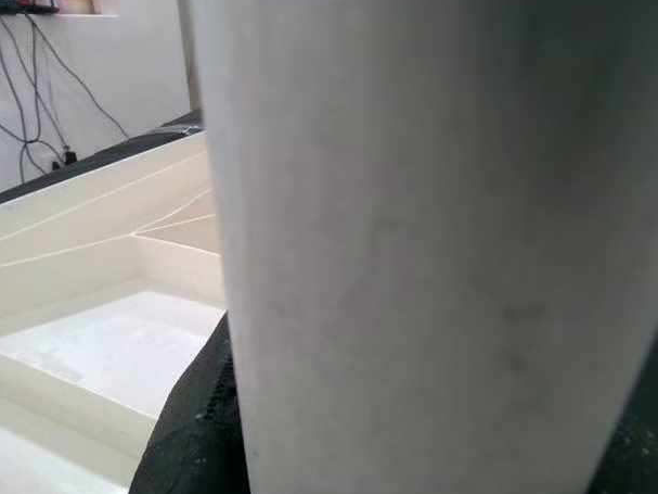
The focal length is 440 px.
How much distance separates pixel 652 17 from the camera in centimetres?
3.9

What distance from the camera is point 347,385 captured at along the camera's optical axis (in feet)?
0.184

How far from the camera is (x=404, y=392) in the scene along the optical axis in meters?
0.055

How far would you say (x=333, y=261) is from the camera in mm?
50

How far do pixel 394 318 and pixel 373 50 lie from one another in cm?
2.9

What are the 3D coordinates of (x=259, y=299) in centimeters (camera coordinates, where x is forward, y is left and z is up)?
(5.7, 0.9, -0.7)

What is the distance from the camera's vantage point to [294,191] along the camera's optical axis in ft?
0.158

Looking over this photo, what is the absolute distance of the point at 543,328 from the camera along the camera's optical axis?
0.052 m

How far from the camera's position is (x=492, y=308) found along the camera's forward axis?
0.163ft

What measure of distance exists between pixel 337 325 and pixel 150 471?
0.034 m

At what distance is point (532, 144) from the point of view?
0.042 metres

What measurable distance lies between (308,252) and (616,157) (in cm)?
3.4

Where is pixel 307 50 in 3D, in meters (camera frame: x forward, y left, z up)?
(0.042, 0.002, 0.019)

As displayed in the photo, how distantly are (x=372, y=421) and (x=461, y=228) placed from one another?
0.029 m

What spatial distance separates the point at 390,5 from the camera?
0.126 ft

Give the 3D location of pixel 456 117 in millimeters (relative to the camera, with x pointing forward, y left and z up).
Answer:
(42, -12, 12)

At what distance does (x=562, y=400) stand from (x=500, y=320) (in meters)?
0.017

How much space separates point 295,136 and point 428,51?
1.5 cm
